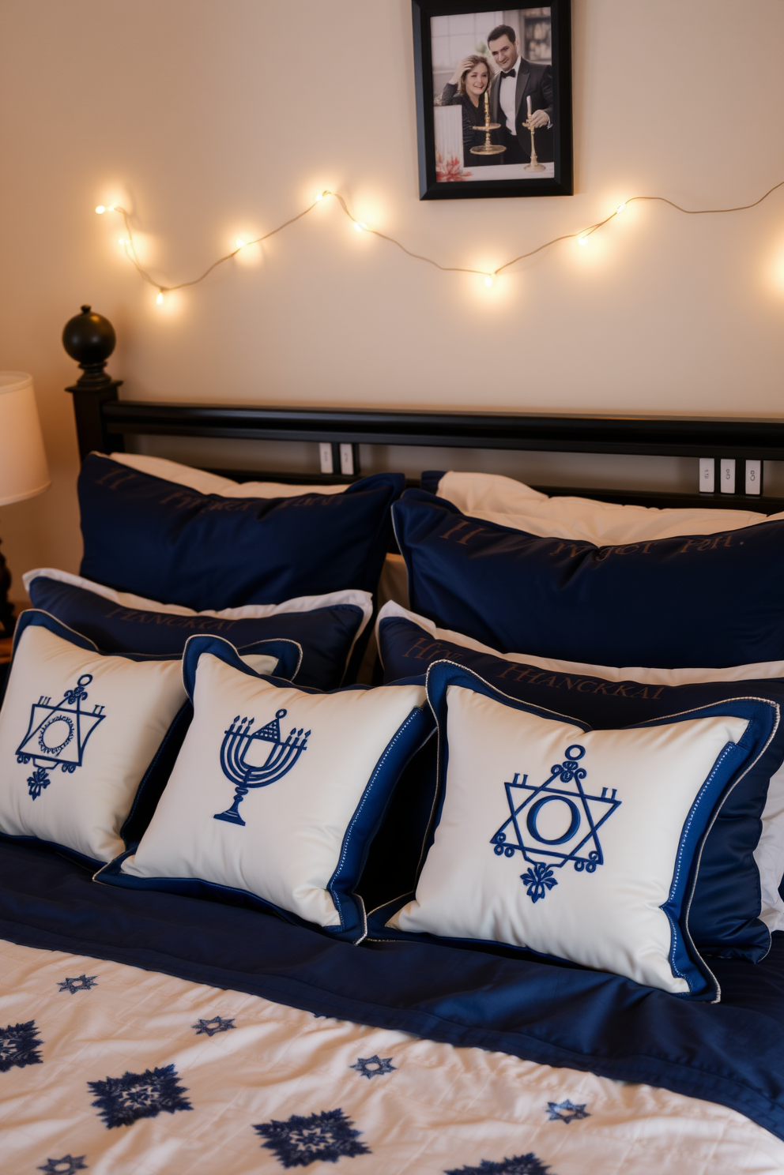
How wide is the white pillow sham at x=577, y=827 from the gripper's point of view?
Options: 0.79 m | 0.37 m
0.37 m

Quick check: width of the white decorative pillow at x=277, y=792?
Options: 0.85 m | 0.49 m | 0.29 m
0.49 m

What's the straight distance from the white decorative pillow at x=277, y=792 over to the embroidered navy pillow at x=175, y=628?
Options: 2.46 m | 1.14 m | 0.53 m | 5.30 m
0.53 m

